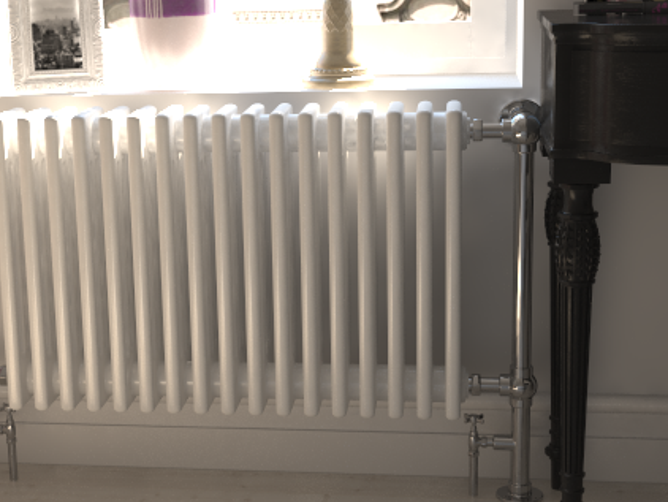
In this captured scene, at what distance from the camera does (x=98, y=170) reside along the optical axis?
7.87 feet

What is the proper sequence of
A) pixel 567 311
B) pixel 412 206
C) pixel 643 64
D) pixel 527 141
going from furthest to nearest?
pixel 412 206 → pixel 527 141 → pixel 567 311 → pixel 643 64

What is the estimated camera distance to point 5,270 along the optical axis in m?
2.37

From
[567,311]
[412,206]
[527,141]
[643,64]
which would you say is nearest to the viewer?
[643,64]

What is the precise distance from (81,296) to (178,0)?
546 mm

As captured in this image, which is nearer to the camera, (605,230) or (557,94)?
(557,94)

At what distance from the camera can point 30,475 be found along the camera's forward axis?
2545mm

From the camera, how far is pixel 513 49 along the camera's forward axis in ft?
8.67

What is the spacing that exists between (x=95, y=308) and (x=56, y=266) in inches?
3.9

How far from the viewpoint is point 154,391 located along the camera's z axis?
2.41 m

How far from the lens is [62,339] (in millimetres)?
2385

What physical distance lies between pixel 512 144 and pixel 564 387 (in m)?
0.46

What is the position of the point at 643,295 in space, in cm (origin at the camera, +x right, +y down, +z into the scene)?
(53, 8, 245)

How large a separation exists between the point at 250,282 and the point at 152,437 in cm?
43

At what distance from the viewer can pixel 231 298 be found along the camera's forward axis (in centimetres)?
235

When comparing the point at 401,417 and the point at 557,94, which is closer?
the point at 557,94

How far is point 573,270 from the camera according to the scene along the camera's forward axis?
2.11 meters

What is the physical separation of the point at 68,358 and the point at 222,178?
1.39 ft

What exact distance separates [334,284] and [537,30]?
541 mm

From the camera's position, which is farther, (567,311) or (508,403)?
(508,403)

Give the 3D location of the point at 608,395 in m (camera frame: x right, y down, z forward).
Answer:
(0.48, 0.25, 2.49)

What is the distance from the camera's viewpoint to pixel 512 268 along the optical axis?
2.46 m

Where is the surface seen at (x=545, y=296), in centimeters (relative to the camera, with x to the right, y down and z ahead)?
(36, 8, 247)
